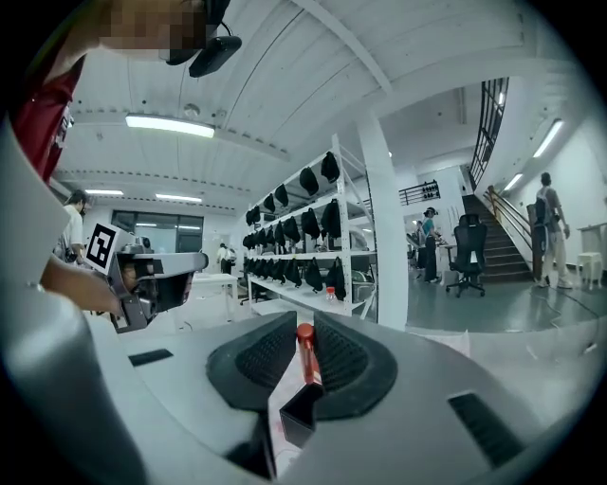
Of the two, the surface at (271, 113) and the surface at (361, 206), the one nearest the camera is the surface at (361, 206).
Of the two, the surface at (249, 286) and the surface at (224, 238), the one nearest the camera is the surface at (249, 286).
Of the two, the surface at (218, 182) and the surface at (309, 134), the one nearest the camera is the surface at (309, 134).
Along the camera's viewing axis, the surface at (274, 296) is 3.1 metres out.
